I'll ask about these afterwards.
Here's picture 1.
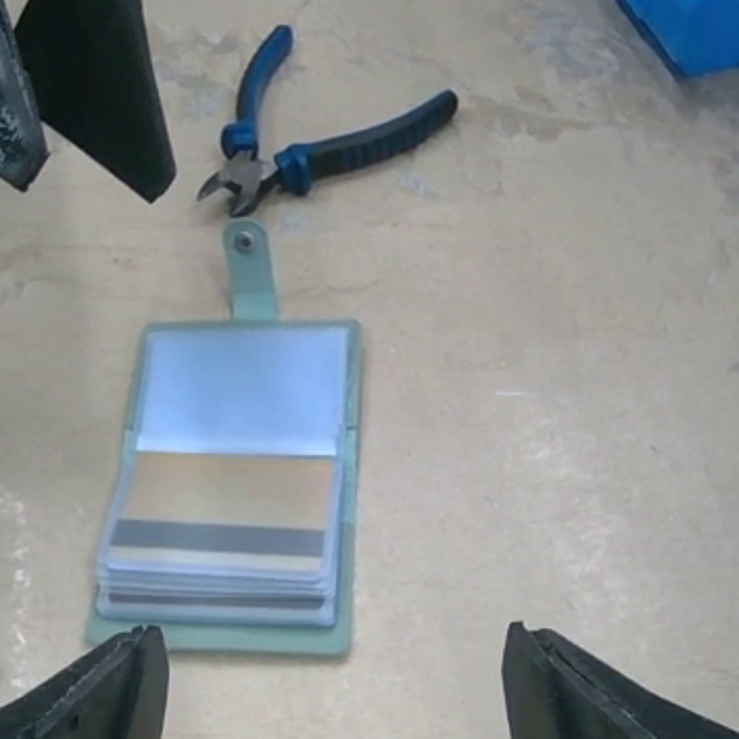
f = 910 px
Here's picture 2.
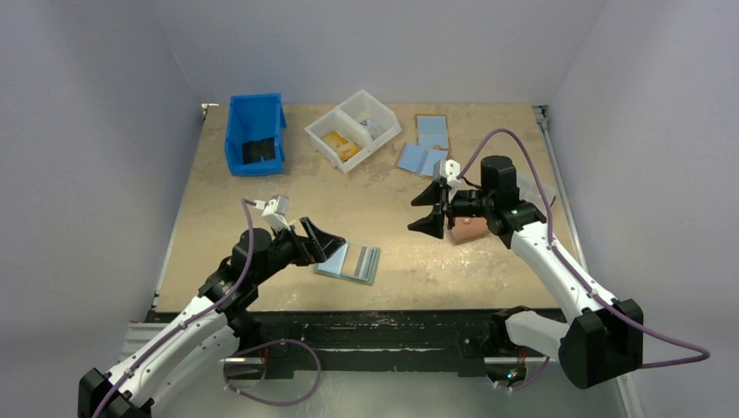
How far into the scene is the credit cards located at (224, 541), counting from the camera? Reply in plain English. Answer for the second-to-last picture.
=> The credit cards located at (224, 541) appears at a camera distance of 36.4 centimeters.
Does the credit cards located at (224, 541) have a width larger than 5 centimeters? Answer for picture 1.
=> Yes.
